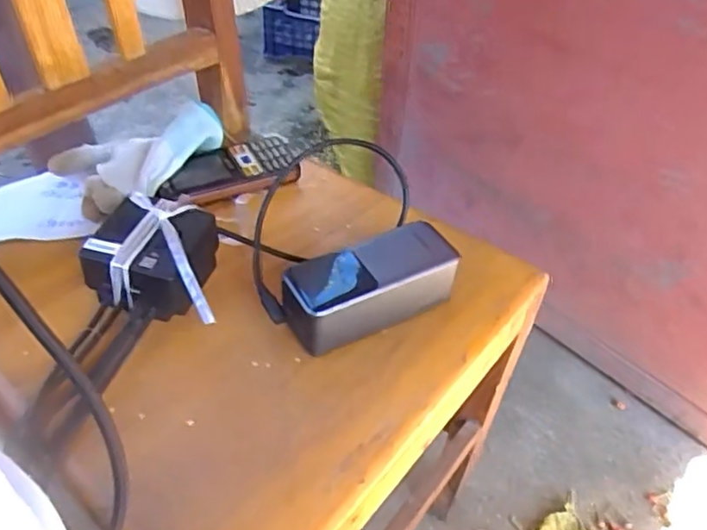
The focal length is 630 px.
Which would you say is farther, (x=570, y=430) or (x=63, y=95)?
(x=570, y=430)

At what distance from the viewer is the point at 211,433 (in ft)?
1.35

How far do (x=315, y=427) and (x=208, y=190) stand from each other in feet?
0.80

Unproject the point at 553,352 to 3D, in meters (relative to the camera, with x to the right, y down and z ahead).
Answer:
(0.326, 0.142, 1.015)

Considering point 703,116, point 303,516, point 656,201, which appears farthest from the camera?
point 656,201

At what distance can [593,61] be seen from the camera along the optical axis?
29.90 inches

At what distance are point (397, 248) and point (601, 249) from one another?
48.3 centimetres

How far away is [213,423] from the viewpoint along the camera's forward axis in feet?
1.37

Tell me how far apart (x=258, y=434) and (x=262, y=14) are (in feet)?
4.98

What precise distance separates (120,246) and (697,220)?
638 mm

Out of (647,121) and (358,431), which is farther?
(647,121)

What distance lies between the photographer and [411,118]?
3.305 ft

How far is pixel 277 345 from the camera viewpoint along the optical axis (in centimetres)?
46.6

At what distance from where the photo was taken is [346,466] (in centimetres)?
39.8

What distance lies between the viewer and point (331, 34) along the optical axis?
113.3 centimetres

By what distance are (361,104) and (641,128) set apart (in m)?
0.54

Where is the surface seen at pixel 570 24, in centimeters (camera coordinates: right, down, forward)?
(26.1, -28.9, 76.1)

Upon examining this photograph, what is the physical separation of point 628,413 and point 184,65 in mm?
783

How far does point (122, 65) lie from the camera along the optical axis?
530 mm

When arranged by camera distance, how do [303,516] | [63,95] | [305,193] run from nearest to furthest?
[303,516] → [63,95] → [305,193]

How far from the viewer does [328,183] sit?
0.61m

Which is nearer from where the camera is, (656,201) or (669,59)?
(669,59)

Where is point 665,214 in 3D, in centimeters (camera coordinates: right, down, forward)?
(38.2, -6.2, 76.4)
